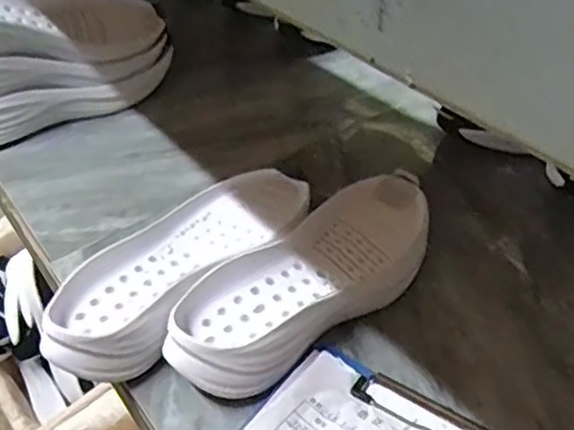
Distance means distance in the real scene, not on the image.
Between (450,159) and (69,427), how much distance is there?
66.1cm

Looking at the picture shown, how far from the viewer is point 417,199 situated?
1.934ft

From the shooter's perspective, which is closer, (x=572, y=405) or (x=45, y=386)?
(x=572, y=405)

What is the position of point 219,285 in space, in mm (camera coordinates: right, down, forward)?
(-51, 54, 521)

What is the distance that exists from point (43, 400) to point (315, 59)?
702mm

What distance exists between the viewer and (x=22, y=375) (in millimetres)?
1129

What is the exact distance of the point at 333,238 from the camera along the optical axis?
22.35 inches

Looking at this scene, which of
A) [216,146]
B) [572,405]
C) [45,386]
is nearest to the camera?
[572,405]

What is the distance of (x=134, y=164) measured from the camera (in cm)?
72.0

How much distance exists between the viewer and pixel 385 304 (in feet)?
1.738

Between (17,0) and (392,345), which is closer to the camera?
(392,345)

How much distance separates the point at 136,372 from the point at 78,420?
563mm

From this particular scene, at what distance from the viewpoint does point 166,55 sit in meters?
0.845

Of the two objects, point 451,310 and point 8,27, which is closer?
point 451,310

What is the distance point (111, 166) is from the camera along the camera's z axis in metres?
0.724

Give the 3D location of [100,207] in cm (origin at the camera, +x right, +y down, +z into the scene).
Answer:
(-18.3, -0.8, 67.7)

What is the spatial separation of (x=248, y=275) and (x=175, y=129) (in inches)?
10.57

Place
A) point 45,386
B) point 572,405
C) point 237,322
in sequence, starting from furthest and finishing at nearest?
point 45,386 > point 237,322 > point 572,405

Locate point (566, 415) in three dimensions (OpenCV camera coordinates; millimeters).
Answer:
(182, 131, 447)

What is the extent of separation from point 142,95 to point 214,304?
0.409 m

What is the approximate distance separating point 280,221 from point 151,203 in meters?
0.155

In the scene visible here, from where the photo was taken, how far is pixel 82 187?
71.0 centimetres

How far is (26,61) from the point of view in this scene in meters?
0.774
